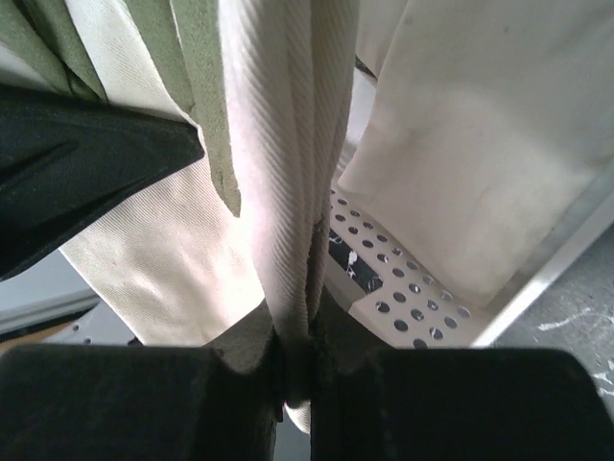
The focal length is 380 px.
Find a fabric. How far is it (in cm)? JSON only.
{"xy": [486, 138], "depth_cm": 21.2}
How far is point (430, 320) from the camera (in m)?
0.22
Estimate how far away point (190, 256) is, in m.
0.15
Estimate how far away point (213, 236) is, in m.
0.14
